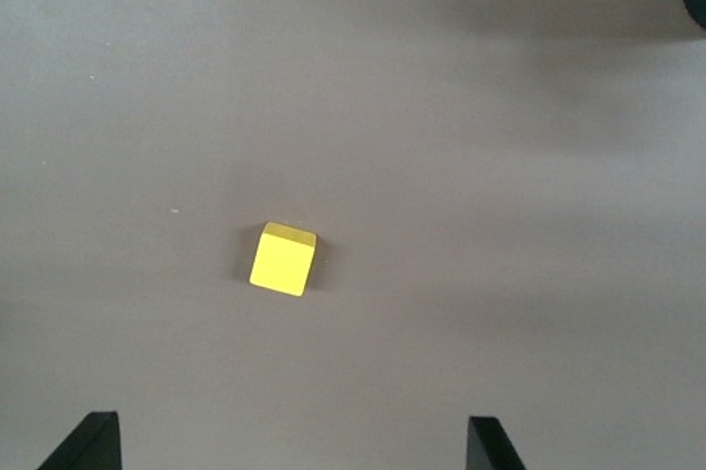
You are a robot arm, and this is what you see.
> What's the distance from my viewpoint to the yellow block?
53 cm
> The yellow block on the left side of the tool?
yes
